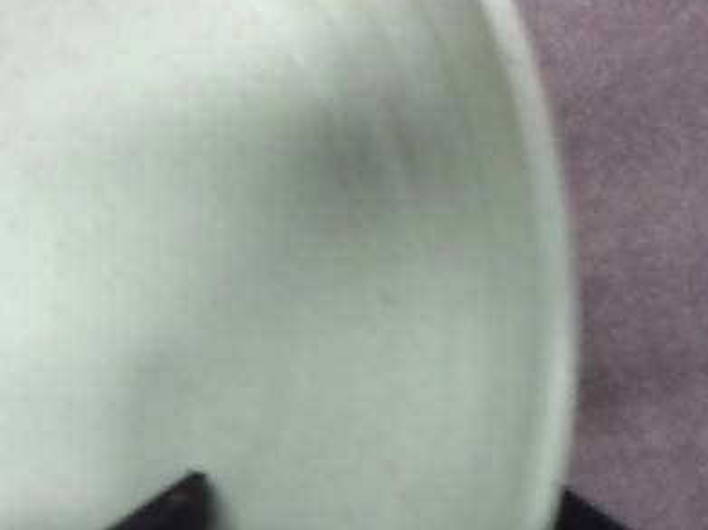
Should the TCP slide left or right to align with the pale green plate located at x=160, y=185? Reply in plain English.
I'd say left.

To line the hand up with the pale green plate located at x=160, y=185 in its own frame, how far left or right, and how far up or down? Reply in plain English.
Move the gripper 32 millimetres left and 47 millimetres up.

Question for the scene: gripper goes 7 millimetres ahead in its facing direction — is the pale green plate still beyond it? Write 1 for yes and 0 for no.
1

